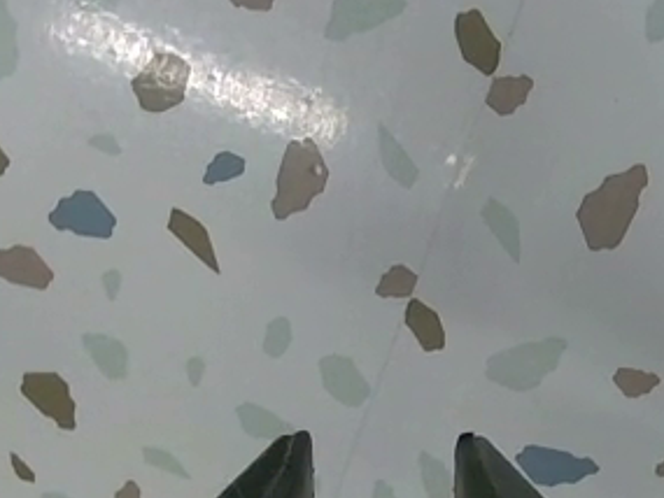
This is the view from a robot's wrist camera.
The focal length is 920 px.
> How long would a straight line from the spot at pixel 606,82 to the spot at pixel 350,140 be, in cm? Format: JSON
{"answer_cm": 5.8}
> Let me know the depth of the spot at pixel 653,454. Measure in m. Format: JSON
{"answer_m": 0.213}
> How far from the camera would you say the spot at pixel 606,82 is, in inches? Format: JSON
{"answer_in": 7.6}
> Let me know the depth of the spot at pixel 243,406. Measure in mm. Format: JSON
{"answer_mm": 243}
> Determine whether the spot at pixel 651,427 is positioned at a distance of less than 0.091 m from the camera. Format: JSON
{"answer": false}
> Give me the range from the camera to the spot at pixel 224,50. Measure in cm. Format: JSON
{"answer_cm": 21.6}
